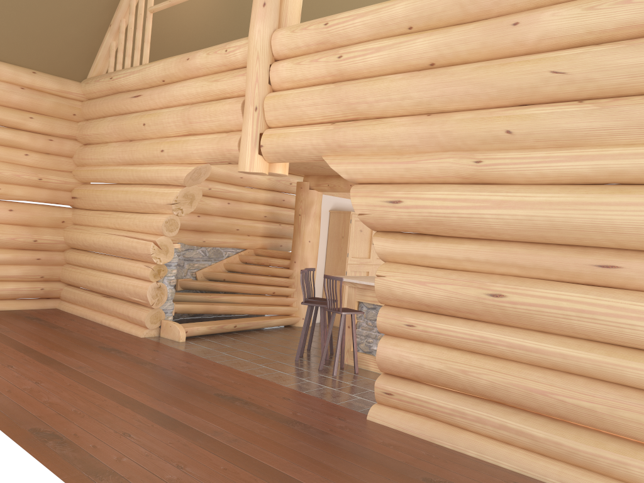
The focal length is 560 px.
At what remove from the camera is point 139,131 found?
9.30m

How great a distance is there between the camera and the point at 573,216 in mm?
4542

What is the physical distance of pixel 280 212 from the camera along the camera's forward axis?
12418 mm

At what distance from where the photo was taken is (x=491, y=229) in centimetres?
507

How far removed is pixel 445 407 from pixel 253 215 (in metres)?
7.43

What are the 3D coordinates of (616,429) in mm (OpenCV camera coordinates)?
(2281, 1453, 4317)

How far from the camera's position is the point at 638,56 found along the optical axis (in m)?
4.34

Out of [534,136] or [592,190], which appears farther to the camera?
[534,136]

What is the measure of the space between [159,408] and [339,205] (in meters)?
7.30

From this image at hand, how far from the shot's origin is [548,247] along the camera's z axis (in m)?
4.86

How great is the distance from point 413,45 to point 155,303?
557cm

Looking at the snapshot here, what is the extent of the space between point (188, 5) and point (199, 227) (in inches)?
171

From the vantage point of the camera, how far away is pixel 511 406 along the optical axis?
16.4ft

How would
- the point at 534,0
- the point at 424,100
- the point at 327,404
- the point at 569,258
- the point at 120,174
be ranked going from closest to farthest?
the point at 569,258, the point at 534,0, the point at 424,100, the point at 327,404, the point at 120,174

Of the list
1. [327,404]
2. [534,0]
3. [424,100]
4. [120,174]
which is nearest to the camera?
[534,0]

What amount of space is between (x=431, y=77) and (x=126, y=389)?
4.59 m

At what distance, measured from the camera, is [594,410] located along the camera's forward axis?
4.38m

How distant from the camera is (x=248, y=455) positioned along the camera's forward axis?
4.56 metres

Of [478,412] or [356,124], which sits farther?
[356,124]

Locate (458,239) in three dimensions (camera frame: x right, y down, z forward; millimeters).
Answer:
(1332, -15, 5457)

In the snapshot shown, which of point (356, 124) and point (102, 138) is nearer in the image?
point (356, 124)

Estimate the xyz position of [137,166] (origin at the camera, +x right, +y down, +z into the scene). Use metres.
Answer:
(-3.09, -1.26, 9.33)

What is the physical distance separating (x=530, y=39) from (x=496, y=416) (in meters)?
3.39
